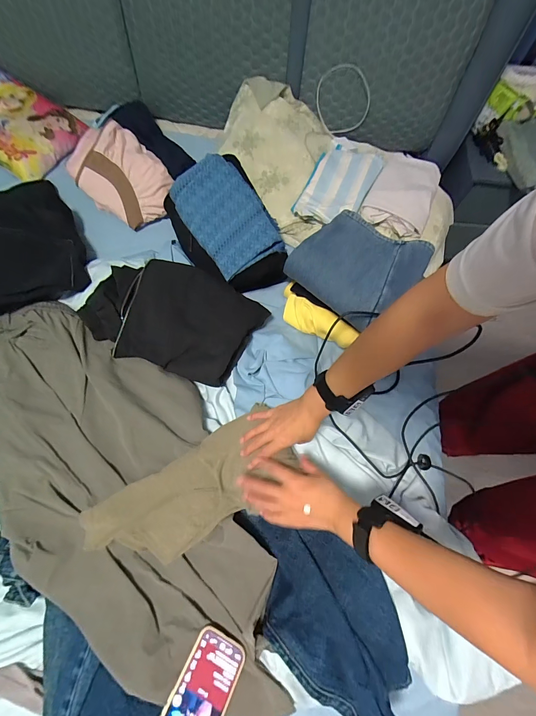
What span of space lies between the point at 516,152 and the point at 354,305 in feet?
2.75

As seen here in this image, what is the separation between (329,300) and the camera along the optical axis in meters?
0.63

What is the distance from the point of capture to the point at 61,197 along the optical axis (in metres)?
0.85

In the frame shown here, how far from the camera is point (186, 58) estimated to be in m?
0.81

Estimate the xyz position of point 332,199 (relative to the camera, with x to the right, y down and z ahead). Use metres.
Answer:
(0.167, -0.414, 0.825)

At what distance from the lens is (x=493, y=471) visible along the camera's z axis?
3.321ft

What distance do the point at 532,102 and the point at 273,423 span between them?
1.21m

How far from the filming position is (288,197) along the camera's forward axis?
32.85 inches

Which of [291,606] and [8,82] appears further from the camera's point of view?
[8,82]

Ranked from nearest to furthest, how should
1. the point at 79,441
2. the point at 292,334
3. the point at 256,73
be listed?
the point at 79,441 < the point at 292,334 < the point at 256,73

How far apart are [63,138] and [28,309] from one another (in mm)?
559

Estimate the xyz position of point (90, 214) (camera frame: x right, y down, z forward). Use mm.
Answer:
(-465, -375, 825)

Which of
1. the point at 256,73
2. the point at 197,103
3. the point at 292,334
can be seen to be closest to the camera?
the point at 292,334

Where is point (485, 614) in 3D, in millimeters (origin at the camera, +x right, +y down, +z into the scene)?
(189, 223, 274)

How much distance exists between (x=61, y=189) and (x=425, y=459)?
3.677ft

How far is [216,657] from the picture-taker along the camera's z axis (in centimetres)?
47.8

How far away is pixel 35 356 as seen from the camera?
0.65 m

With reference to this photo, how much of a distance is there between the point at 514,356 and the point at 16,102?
4.804 feet

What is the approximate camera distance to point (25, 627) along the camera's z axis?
20.45 inches

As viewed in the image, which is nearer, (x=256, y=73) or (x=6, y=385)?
(x=6, y=385)

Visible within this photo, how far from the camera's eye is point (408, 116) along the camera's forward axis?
3.022 feet

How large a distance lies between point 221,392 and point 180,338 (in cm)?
14.4

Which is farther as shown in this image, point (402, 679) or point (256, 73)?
point (256, 73)
